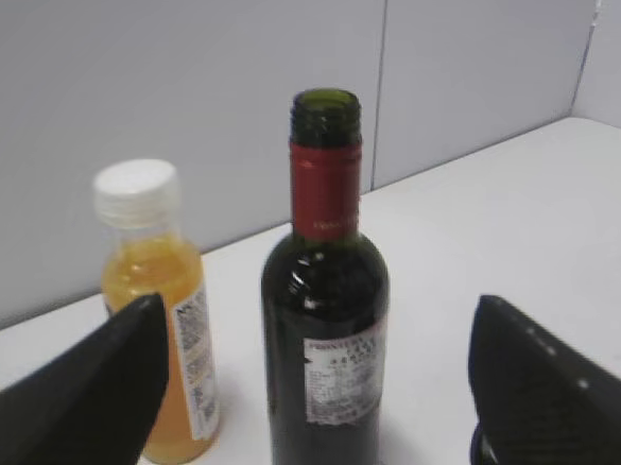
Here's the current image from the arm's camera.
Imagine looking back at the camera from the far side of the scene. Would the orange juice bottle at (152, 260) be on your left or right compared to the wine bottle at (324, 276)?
Right.
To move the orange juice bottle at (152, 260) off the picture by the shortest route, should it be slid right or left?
Left.
